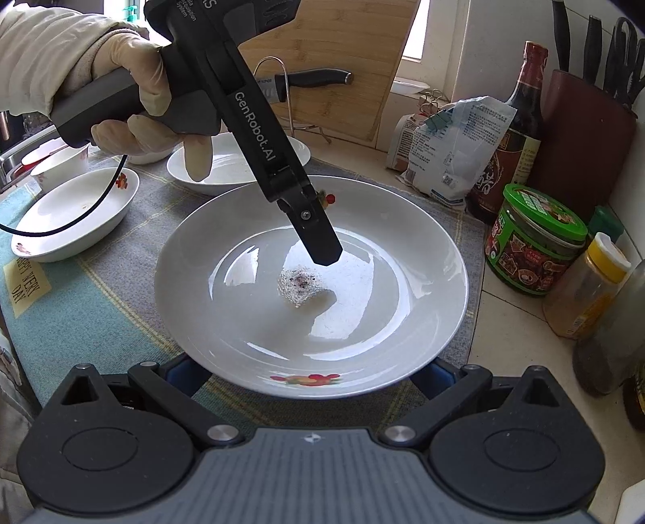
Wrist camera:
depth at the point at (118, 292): 21.5 cm
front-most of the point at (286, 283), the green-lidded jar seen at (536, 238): the point at (286, 283)
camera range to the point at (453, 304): 13.0 cm
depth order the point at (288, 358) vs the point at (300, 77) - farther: the point at (300, 77)
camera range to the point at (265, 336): 15.0 cm
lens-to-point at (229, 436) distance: 5.5 cm
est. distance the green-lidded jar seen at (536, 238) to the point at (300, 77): 35.7 cm
